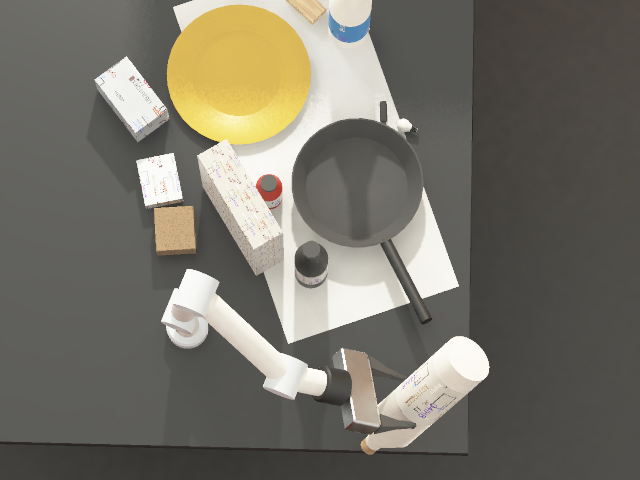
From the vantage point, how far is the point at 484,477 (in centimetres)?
537.4

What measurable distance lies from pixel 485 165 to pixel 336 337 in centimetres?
95.7

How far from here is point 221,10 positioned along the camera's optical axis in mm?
4756

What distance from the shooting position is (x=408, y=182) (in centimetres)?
470.7

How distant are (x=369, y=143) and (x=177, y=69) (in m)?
0.38

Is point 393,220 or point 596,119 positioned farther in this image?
point 596,119

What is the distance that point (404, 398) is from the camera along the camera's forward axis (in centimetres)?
443.2

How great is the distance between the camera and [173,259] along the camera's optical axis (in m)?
4.68

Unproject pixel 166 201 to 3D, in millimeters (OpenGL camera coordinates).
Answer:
(-279, 70, -4676)

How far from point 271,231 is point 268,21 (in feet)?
1.67

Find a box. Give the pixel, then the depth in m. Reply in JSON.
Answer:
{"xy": [159, 180], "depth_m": 4.683}

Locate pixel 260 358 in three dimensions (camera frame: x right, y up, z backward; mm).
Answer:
(-99, -197, -4274)

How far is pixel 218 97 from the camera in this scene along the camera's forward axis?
15.540 feet

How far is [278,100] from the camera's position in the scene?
4733 mm

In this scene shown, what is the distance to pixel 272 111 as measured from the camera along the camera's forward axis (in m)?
4.73

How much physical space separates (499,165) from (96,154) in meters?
1.11
